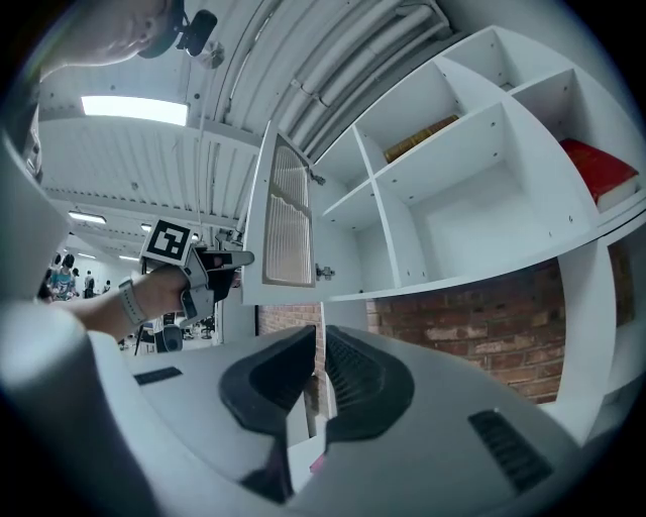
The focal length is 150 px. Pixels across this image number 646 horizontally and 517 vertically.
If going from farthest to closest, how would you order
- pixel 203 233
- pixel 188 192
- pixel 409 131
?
1. pixel 203 233
2. pixel 188 192
3. pixel 409 131

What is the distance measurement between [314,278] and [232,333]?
6.875 feet

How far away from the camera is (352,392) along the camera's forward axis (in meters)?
0.072

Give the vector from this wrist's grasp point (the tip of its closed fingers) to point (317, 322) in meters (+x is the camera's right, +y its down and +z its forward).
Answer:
(-0.030, 0.431, 0.905)

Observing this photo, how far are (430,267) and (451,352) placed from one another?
0.324 m

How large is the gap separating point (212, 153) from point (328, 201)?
5.825 feet

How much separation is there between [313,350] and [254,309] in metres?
2.413

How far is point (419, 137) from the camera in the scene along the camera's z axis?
11.45 inches

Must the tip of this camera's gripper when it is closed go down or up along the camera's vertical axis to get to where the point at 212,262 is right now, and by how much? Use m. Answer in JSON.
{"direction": "up", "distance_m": 0.039}

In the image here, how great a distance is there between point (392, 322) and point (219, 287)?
0.649 m

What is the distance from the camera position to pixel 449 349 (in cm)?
39.3

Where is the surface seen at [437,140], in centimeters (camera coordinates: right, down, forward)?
(27.3, -26.7, 26.2)

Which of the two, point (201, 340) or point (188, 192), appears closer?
point (188, 192)

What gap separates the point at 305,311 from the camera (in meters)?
1.147

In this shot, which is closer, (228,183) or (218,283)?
(218,283)

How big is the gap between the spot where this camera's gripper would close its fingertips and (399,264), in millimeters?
290

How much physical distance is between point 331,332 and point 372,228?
63.3cm

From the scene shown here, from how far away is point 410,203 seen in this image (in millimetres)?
514

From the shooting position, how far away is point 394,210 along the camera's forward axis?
40.9 centimetres

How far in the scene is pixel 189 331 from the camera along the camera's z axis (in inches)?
124.98

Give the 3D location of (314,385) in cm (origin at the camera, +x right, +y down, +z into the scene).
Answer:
(-6.2, 98.6, 93.3)

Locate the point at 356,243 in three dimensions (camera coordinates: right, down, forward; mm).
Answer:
(160, -45, 709)

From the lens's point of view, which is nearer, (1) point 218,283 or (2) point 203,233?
(1) point 218,283

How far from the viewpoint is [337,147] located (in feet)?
1.968

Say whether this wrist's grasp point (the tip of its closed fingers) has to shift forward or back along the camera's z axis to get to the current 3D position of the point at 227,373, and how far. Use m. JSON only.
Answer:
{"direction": "back", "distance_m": 0.059}

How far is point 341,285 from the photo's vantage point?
1.905ft

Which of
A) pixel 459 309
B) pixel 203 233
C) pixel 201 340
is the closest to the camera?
pixel 459 309
